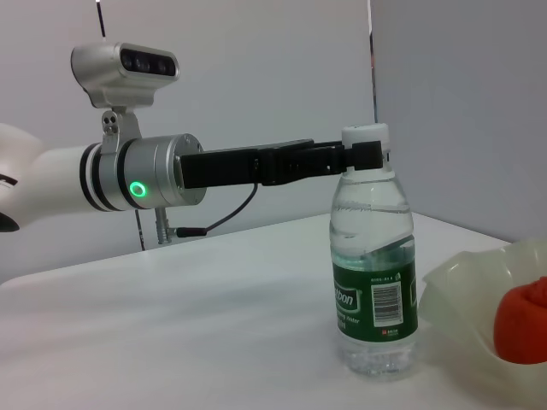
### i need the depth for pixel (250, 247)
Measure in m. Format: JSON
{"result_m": 0.732}

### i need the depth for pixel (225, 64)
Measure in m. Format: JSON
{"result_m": 0.772}

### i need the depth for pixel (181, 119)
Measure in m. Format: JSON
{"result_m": 0.769}

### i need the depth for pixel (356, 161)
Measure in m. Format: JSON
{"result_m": 0.352}

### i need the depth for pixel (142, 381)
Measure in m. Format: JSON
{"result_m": 0.413}

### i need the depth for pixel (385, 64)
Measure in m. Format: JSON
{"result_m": 0.814}

